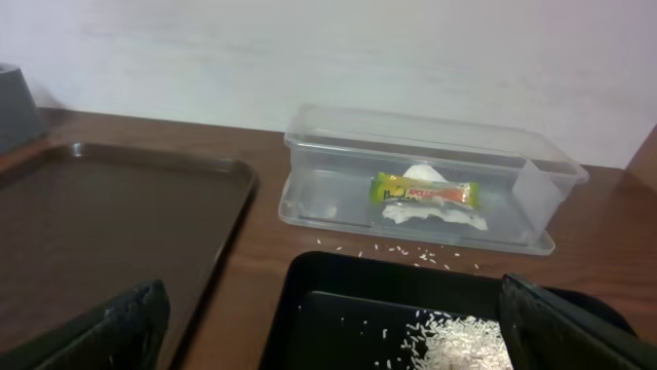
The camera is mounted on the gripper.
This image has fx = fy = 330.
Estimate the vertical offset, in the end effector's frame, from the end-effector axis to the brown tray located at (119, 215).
down: 11.6 centimeters

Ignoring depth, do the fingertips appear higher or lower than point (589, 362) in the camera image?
higher

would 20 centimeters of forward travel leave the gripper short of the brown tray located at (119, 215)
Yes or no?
yes

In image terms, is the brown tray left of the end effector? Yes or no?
yes

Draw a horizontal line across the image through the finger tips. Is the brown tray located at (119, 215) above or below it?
above

